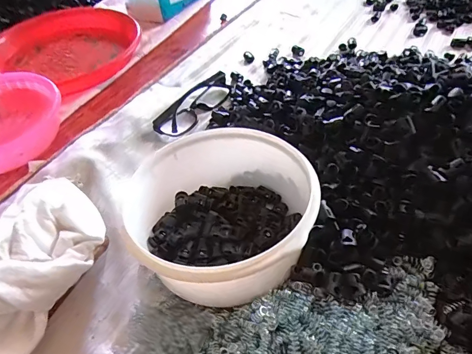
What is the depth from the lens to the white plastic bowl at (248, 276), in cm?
34.1
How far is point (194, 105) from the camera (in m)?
0.491
